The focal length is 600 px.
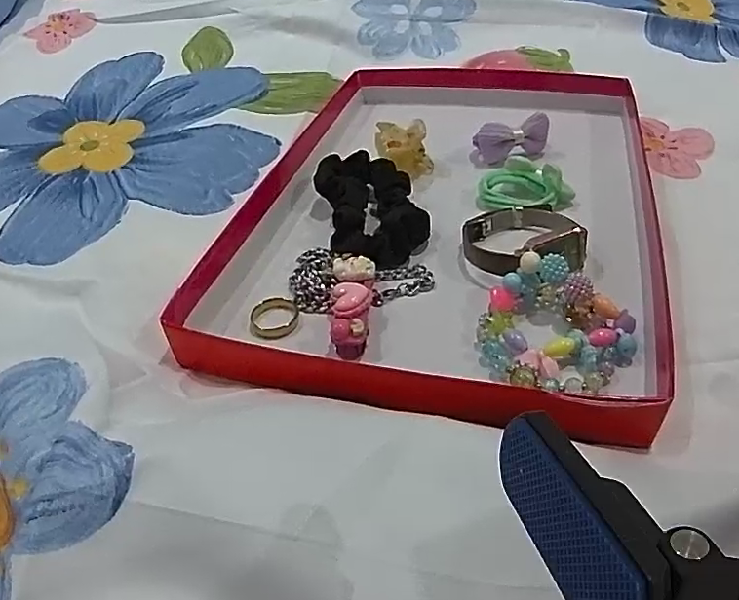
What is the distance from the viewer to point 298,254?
1.032 ft

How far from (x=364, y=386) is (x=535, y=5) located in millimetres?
435

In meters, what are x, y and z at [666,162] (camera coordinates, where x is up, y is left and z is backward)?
(0.084, -0.200, -0.357)

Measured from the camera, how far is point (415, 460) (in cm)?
18.6

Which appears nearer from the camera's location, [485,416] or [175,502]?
[175,502]

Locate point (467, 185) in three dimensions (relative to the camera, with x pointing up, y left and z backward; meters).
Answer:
(0.068, -0.060, -0.357)

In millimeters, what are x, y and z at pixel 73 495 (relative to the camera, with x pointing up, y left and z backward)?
(-63, 89, -164)

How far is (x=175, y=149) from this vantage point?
0.388 m

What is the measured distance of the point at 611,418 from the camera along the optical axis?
0.653 feet

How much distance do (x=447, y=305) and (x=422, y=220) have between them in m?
0.054

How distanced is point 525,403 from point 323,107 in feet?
0.874

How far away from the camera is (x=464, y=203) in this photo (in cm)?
34.4

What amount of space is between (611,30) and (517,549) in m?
0.486

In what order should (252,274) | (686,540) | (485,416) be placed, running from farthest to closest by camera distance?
(252,274) → (485,416) → (686,540)

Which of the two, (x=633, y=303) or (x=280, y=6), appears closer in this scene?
(x=633, y=303)

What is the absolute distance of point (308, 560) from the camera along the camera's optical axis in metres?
0.157

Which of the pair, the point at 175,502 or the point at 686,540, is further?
the point at 175,502

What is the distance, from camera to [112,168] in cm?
38.0

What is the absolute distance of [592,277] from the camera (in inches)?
11.14

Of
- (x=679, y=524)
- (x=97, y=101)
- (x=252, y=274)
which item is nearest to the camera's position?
(x=679, y=524)

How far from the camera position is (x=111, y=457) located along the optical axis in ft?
0.572

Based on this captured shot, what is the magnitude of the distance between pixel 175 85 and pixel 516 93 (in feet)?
0.896

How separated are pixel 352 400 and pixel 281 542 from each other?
0.260 ft
